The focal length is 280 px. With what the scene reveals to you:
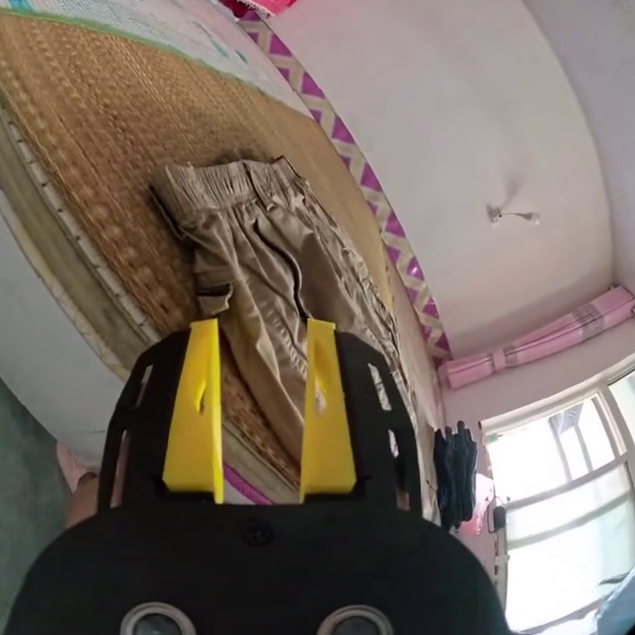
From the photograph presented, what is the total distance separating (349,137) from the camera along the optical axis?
7.575 ft

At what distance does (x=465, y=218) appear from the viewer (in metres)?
2.617

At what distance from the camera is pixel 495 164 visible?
2219 millimetres

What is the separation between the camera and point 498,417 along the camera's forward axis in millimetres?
2759

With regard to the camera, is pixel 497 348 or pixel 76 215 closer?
pixel 76 215

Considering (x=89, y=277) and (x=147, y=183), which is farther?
(x=147, y=183)

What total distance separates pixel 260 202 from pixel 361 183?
2.455 m

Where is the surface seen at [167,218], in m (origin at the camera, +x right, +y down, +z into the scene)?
(-0.166, -0.114, 0.273)

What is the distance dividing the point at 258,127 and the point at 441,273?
9.191 ft

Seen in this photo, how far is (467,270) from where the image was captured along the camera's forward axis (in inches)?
115.79

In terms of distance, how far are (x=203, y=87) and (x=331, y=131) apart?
2158 millimetres

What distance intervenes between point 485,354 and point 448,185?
2008 millimetres

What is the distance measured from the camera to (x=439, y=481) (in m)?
1.349

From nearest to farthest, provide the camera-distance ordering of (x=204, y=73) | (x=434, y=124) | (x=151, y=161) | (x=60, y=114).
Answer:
(x=60, y=114)
(x=151, y=161)
(x=204, y=73)
(x=434, y=124)

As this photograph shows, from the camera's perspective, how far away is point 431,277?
3.078 metres

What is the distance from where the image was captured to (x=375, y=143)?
233.0cm

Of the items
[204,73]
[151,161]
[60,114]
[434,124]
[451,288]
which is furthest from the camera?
[451,288]

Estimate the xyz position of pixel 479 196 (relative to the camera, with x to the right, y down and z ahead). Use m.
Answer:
(1.671, -1.193, 2.444)

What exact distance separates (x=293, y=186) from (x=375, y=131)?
2281 mm

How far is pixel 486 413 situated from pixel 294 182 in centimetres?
335.2

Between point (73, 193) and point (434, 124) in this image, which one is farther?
point (434, 124)

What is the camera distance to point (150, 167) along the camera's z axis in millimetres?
271

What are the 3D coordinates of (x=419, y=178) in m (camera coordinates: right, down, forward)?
(1.031, -1.335, 2.471)
